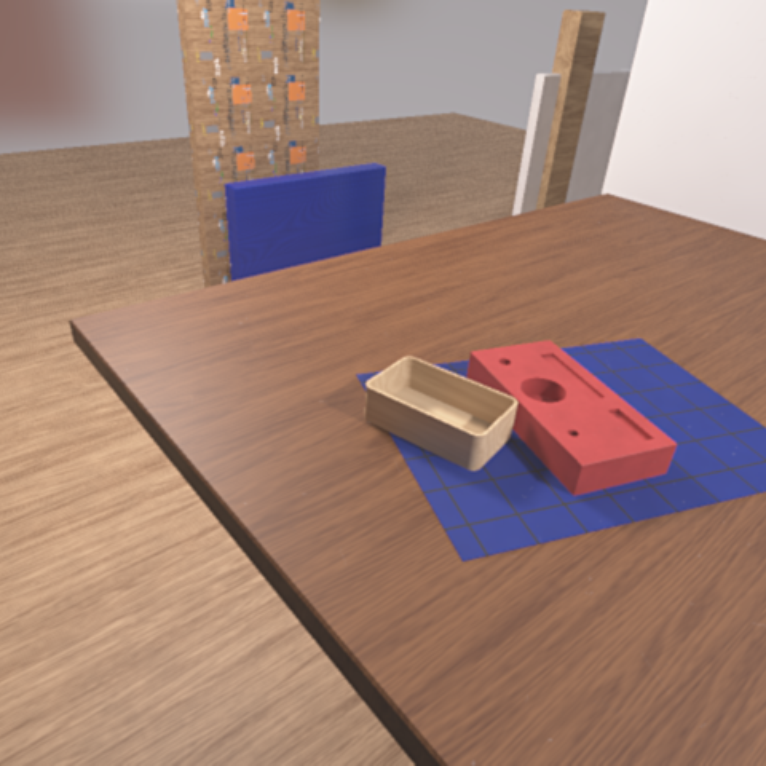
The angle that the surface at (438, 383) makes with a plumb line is 0 deg.
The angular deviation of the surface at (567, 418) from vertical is 90 deg.
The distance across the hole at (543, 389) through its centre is 40 millimetres.
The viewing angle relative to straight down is 58 deg.
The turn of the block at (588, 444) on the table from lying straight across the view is 69 deg.
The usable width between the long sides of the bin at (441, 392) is 63 millimetres.
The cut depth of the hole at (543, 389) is 18 millimetres.
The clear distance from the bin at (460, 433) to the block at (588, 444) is 6 millimetres.
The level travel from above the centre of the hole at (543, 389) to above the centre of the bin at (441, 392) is 92 millimetres.
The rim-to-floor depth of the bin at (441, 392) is 32 millimetres.
